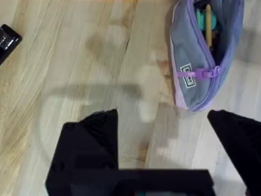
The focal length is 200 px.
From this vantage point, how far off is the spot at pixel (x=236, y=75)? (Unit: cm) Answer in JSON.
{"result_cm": 41.5}
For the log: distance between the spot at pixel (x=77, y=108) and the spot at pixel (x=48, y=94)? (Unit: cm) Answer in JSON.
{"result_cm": 6.2}
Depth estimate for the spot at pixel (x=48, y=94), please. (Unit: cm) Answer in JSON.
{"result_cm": 37.4}
